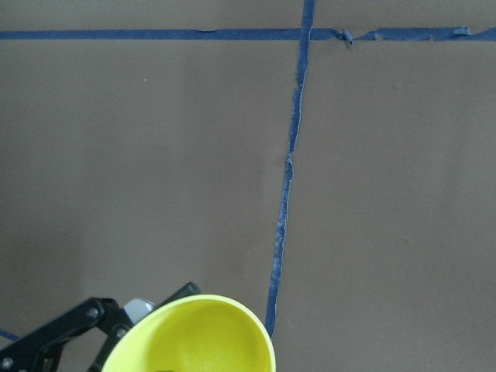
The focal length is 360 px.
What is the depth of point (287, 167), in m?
0.33
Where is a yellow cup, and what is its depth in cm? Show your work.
Pixel: (200, 332)
Edge pixels: (128, 333), (266, 333)
Apparent span = 266 − 128 = 138 px
Real span ≈ 6.9 cm
Distance from the camera = focal length × real span / apparent span = 360 × 6.9 / 138 = 18.0 cm
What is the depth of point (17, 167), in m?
0.46
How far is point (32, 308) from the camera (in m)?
0.47
